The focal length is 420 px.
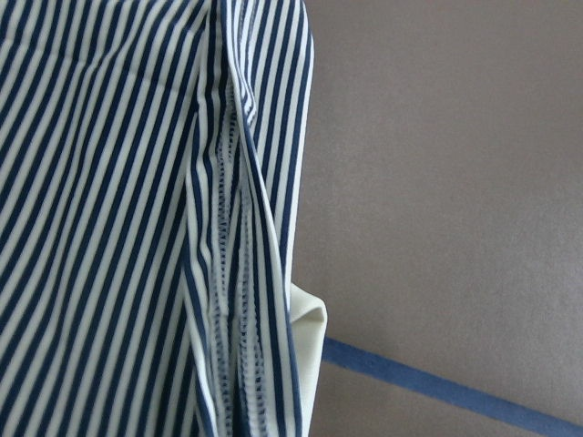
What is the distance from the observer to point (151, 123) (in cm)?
18.3

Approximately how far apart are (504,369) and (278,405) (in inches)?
4.86

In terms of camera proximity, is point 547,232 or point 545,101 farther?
point 545,101

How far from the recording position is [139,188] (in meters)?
0.173

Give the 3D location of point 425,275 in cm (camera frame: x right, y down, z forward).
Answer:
(6.7, 2.9, 21.2)

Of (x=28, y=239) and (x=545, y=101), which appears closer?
(x=28, y=239)

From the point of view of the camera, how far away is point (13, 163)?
0.543 ft

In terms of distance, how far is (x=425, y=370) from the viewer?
19.6 centimetres

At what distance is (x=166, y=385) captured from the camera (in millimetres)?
153

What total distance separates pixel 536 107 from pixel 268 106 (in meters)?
0.191

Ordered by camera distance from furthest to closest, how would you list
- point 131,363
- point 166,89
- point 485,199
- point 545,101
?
1. point 545,101
2. point 485,199
3. point 166,89
4. point 131,363

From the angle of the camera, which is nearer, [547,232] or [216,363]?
[216,363]

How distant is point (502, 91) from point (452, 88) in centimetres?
4.0

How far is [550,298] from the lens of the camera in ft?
0.758

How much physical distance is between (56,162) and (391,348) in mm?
165

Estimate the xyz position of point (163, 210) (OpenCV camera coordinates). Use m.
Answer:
(-0.053, -0.003, 0.173)

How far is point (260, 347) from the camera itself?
0.156m

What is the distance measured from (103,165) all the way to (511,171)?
0.736 ft

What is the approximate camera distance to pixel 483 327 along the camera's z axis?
0.212m

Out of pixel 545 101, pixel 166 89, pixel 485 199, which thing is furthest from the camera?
pixel 545 101

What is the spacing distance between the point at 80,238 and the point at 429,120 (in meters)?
0.194

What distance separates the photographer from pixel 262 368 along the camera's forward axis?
0.154 metres

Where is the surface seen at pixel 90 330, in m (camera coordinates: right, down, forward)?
(-0.072, 0.041, 0.151)
